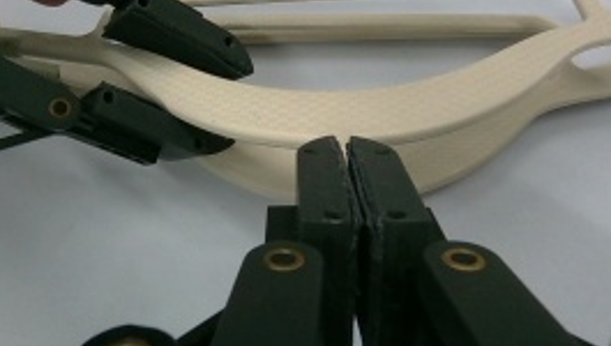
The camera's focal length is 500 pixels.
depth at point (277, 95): 4.6 in
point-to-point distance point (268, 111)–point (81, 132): 2.1 in
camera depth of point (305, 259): 2.7 in
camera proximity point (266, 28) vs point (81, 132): point (81, 132)
